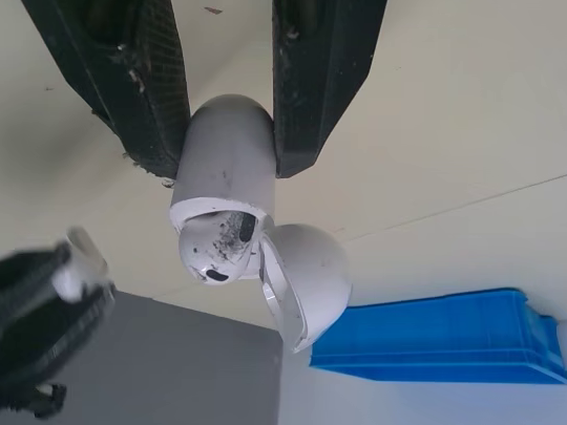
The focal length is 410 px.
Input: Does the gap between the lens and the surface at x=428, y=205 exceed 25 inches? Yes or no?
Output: No
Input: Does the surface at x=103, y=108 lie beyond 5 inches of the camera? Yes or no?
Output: No
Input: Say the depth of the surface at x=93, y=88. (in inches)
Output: 2.5
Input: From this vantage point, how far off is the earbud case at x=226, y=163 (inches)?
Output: 2.9
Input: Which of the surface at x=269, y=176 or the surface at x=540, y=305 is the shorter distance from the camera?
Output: surface at x=269, y=176
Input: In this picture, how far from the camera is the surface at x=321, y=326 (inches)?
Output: 3.1
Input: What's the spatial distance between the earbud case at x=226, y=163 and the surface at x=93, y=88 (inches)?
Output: 1.0
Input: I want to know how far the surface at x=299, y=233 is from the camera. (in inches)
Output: 3.1
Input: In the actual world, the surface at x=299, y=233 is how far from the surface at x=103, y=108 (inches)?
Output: 1.6
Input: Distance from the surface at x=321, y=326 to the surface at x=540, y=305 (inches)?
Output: 22.4
